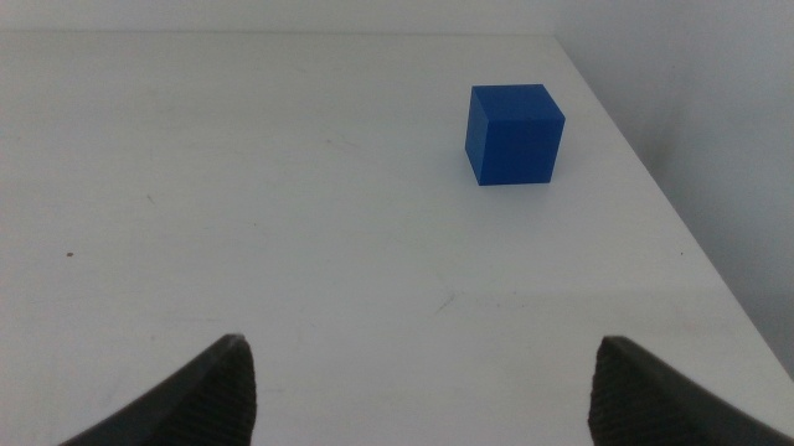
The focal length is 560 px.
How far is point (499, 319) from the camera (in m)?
0.29
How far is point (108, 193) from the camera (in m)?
0.37
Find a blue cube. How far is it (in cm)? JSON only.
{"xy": [516, 119], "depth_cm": 35.2}
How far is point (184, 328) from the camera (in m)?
0.28
